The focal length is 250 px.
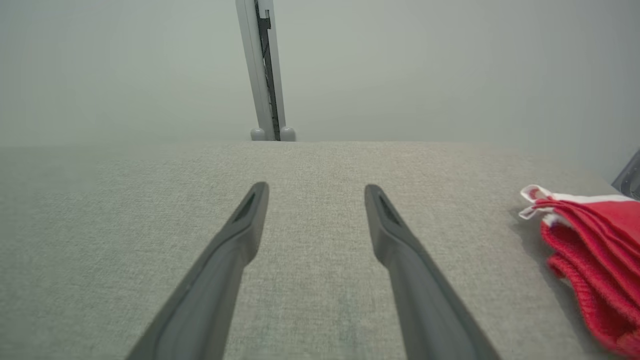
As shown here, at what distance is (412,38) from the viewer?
19.78 inches

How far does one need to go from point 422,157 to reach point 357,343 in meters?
0.229

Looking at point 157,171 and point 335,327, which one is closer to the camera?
point 335,327

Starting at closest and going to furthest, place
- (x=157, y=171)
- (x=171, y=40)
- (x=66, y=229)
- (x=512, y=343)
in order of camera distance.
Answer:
(x=512, y=343), (x=66, y=229), (x=157, y=171), (x=171, y=40)

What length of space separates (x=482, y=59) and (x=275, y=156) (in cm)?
50.6

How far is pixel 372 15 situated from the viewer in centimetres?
48.5

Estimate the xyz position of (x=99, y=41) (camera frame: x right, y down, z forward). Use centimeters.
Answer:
(-49.1, -30.6, 52.7)

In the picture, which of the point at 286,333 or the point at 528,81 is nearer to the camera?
the point at 286,333

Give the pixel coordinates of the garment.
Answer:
(594, 240)

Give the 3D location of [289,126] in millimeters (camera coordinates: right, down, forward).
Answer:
(-76, -135, 645)

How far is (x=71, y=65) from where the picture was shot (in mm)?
558

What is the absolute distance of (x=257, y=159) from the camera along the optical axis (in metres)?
0.305

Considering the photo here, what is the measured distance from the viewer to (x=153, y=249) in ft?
0.625

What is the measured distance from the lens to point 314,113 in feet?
2.028

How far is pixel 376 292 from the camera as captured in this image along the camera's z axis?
160 mm

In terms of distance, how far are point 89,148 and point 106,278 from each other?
0.289 metres

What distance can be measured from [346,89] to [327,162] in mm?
342

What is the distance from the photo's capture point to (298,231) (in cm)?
20.2
